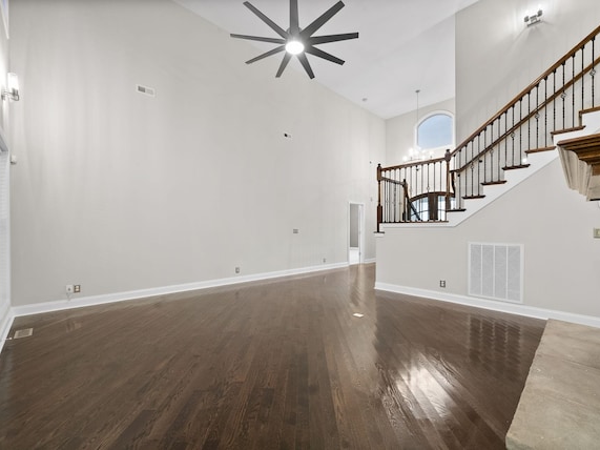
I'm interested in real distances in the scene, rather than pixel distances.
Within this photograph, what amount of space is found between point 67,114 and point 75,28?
1334mm

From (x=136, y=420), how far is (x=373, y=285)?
4921 mm

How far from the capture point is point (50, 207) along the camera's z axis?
4.20 m

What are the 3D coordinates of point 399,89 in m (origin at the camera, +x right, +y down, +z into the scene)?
(3.14, -4.25, 9.02)

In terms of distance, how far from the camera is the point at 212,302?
4.67 m

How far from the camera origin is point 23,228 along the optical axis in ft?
13.2

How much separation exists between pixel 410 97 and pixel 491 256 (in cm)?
709

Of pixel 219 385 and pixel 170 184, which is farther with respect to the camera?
pixel 170 184

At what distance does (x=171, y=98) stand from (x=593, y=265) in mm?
6862

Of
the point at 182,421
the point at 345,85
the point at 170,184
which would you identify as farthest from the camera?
the point at 345,85

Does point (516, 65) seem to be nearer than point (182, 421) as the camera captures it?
No

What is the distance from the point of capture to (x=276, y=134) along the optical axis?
7.18 meters

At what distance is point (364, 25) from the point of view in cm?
617

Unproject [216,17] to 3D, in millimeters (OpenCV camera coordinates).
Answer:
(-1676, -4201, 5831)

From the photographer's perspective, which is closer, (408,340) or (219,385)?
(219,385)

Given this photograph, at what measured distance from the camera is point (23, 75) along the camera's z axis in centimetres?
402

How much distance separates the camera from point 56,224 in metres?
4.24

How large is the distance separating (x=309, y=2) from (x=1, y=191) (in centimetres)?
584

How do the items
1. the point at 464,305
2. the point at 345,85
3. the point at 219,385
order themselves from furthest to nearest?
the point at 345,85 > the point at 464,305 > the point at 219,385

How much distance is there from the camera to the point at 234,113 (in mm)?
6310

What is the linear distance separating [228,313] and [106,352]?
5.04 ft

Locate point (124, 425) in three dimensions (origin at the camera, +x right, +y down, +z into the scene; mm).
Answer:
(-1080, 1233, 1778)

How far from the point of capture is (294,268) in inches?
297
